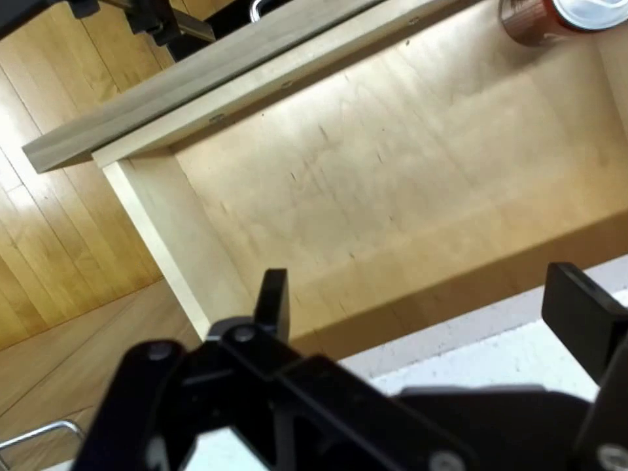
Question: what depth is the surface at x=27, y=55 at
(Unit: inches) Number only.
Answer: 46.6

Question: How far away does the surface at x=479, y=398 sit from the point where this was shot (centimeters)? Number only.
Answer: 9.5

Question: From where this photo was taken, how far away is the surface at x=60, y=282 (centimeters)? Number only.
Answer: 133.0

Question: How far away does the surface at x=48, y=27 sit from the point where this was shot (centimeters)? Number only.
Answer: 115.7

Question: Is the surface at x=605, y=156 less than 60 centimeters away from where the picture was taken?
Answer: Yes

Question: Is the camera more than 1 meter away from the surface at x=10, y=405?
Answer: No

